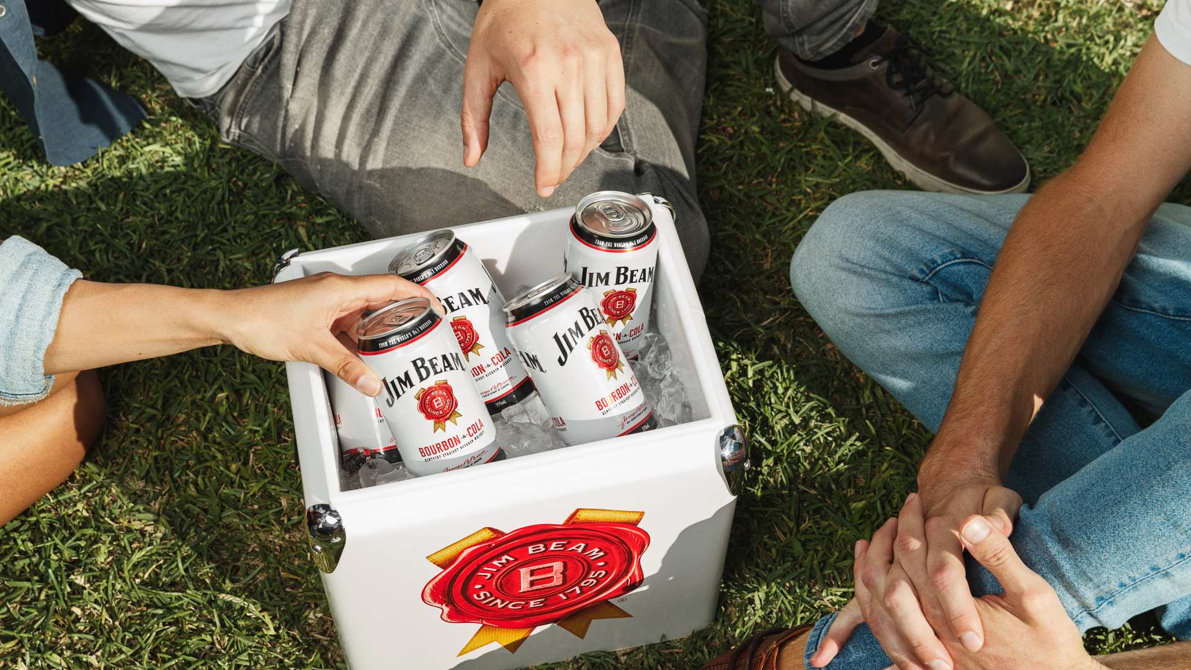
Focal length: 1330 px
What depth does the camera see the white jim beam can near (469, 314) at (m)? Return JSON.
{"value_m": 0.884}
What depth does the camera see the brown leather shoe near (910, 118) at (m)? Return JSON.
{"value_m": 1.269}
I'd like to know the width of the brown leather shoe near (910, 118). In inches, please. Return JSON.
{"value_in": 3.6}
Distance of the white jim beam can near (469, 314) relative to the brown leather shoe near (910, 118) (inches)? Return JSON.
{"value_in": 22.7}
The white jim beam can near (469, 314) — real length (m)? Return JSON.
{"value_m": 0.127}
